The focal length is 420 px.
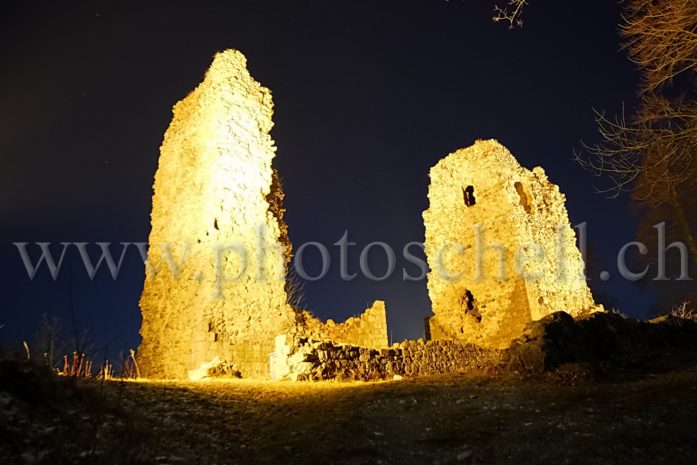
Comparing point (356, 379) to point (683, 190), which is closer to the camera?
point (356, 379)

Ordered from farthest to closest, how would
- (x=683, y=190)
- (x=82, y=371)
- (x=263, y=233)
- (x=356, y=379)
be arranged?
(x=683, y=190) → (x=263, y=233) → (x=356, y=379) → (x=82, y=371)

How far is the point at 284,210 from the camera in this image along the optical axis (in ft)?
43.3

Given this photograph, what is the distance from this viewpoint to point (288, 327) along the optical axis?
36.7ft

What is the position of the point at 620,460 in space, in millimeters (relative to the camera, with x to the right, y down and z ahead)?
(2232, 1869, 3424)

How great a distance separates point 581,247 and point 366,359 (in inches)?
516

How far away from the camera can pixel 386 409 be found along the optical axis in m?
6.24

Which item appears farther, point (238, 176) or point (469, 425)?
point (238, 176)

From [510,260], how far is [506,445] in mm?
11959

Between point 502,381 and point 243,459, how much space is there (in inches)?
230

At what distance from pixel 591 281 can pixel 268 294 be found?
778 inches

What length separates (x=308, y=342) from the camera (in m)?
9.56

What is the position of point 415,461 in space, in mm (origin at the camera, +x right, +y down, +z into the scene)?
(671, 2283, 4194)

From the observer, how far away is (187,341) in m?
10.4

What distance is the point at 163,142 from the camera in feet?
46.9

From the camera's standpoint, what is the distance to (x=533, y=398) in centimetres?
634

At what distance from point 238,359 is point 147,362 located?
10.7 feet

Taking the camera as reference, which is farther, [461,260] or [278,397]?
[461,260]

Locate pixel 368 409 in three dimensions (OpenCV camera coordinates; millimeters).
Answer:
(296, 2561, 6094)

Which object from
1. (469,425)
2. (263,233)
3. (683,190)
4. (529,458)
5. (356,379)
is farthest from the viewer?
(683,190)

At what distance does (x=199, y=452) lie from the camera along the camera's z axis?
158 inches

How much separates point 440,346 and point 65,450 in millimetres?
10179

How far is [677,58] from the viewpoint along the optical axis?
17.6 ft
